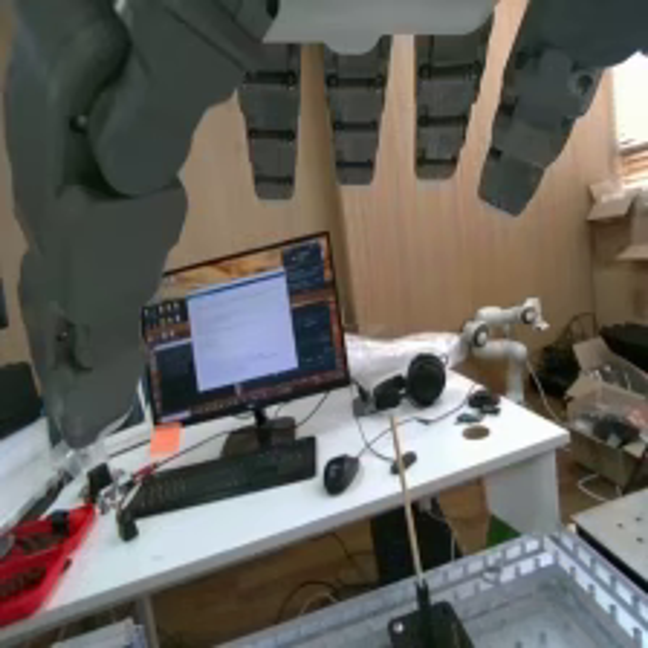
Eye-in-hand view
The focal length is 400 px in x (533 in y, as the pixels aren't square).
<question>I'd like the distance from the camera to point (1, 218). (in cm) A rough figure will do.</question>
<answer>Around 239 cm.</answer>
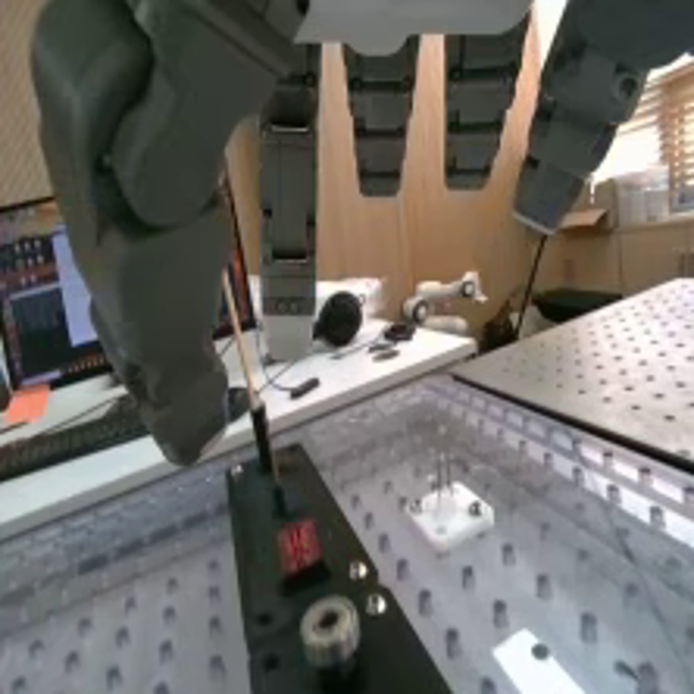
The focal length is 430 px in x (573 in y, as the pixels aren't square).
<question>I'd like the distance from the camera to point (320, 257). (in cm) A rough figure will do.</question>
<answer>Around 256 cm.</answer>
